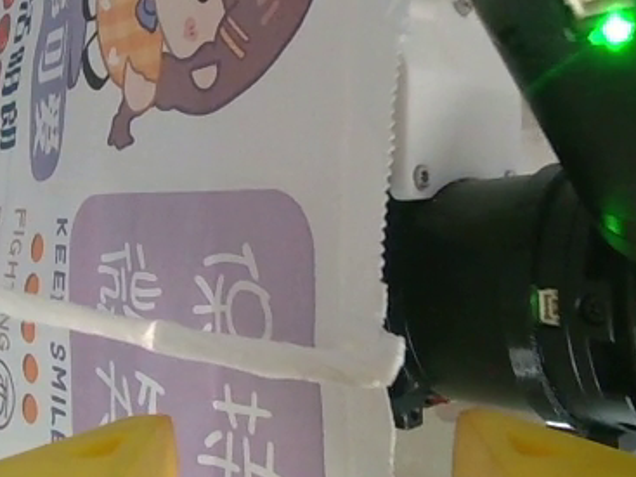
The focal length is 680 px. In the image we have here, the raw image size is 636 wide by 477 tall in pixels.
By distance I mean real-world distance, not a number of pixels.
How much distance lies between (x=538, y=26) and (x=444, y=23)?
10.6 cm

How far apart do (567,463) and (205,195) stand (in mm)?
92

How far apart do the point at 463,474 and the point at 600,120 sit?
4.9 centimetres

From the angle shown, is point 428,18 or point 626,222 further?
point 428,18

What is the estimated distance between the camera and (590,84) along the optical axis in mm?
81

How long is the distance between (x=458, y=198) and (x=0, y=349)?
0.488 ft

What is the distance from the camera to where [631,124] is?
83 millimetres

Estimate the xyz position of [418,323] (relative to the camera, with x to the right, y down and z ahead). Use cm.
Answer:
(2.4, 2.0, 16.3)

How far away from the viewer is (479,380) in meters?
0.15

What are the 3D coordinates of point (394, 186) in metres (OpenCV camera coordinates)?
(0.018, -0.013, 0.165)

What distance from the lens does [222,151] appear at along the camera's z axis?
0.467 feet

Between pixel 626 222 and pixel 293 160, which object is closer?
pixel 626 222

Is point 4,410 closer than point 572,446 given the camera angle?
No

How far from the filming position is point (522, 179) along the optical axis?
156 mm

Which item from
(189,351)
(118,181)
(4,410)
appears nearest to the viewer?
(189,351)

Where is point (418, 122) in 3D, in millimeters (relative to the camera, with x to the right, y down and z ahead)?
(24, -28, 163)

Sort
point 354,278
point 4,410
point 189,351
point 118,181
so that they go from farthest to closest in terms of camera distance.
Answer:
point 4,410, point 118,181, point 189,351, point 354,278

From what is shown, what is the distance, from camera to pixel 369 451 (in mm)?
121

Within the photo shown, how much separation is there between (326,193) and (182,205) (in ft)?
0.14

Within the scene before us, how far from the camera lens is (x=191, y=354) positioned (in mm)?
142

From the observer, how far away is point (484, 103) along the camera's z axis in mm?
181

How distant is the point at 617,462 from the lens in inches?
2.99

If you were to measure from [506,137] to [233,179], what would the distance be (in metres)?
0.09
